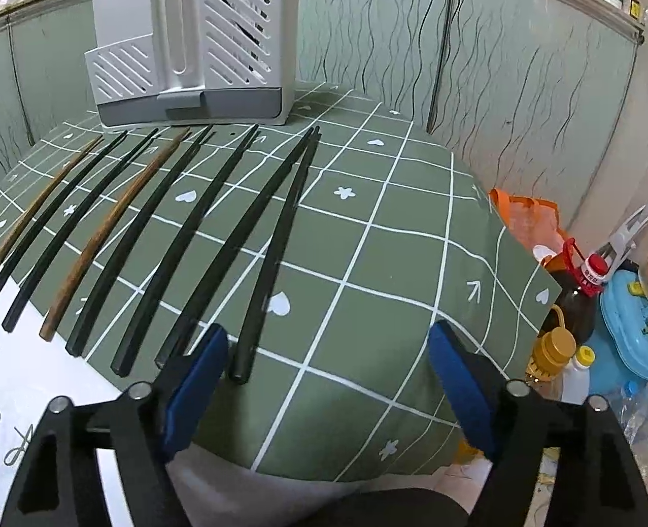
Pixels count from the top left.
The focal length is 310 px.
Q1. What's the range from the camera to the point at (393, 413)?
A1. 0.131 m or so.

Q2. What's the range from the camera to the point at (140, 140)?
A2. 0.266 m or so.

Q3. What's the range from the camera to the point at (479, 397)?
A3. 0.075 m or so.

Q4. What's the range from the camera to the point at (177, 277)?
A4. 0.152 m or so.

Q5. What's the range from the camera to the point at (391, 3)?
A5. 0.459 m or so.

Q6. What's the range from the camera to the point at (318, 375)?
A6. 0.122 m or so.

